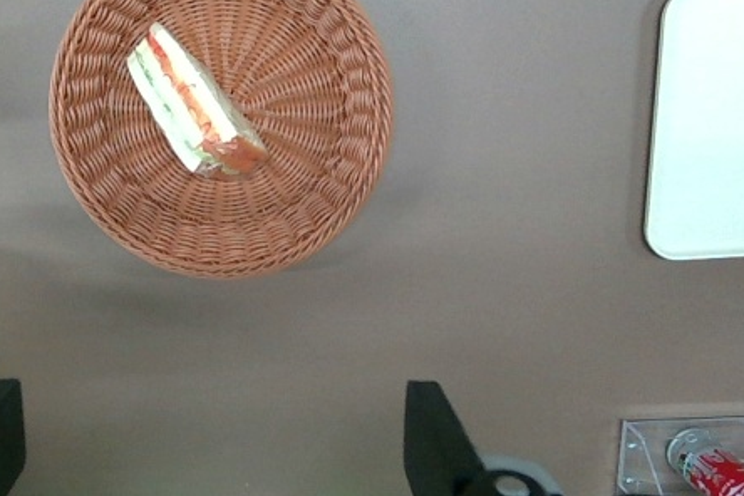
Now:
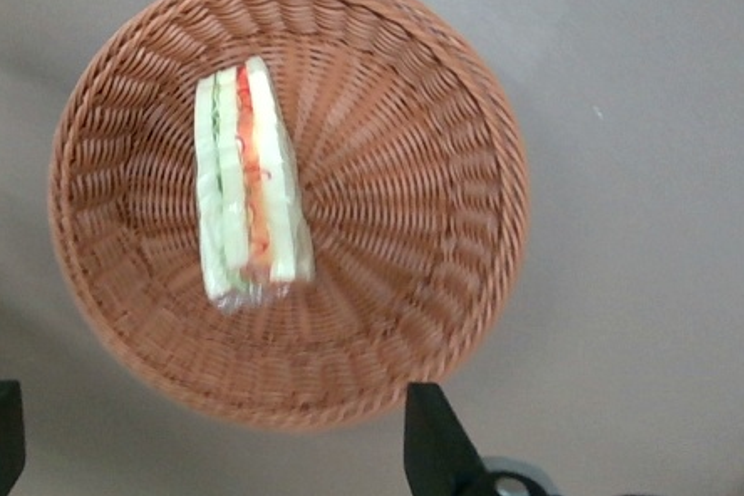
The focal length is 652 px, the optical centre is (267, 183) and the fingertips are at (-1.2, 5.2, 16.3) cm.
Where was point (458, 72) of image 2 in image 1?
out of view
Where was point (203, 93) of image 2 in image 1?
[132, 63]
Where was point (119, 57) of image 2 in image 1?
[67, 67]
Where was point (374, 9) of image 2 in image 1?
out of view
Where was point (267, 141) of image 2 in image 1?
[183, 66]
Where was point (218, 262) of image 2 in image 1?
[187, 148]
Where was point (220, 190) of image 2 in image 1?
[169, 110]
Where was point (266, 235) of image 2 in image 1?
[207, 117]
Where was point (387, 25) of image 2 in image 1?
out of view
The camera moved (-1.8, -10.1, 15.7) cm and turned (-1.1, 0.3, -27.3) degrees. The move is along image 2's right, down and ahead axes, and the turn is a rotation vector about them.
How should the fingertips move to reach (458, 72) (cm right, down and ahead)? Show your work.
Match in image 1: out of view, so can't triangulate
Estimated depth ≈ 36.5 cm
Right of the camera = (x - centre x) * depth / focal length = (458 - 267) * 36.5 / 652 = 10.7 cm
Down from the camera = (y - centre y) * depth / focal length = (72 - 183) * 36.5 / 652 = -6.2 cm
Offset = (right, down, depth) - fingertips = (10.7, -6.2, 36.5) - (-1.2, 5.2, 16.3) = (11.9, -11.4, 20.2) cm
Between the fingers? no
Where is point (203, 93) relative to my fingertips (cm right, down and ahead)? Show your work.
Match in image 1: (132, 63)
Lens distortion: small
Corrected for the turn = (132, 63) rotated by (1.1, -0.3, 27.3) degrees = (201, 1)
Disparity in y = 1 - 93 = -92 px
Pixels from centre = 1 - 183 = -182 px
Depth = (focal length * move down - pixels from centre * move ahead) / disparity = (652 * (-10.1) - (-182) * 15.7) / (-92) = (-6585.2 - (-2857.4)) / (-92) = -3727.8 / (-92) = 40.5 cm
Right of the camera = (x - centre x) * depth / focal length = (203 - 267) * 40.5 / 652 = -4.0 cm
Down from the camera = (y - centre y) * depth / focal length = (93 - 183) * 40.5 / 652 = -5.6 cm
Offset = (right, down, depth) - fingertips = (-4.0, -5.6, 40.5) - (-1.2, 5.2, 16.3) = (-2.8, -10.8, 24.2) cm
Between the fingers? no
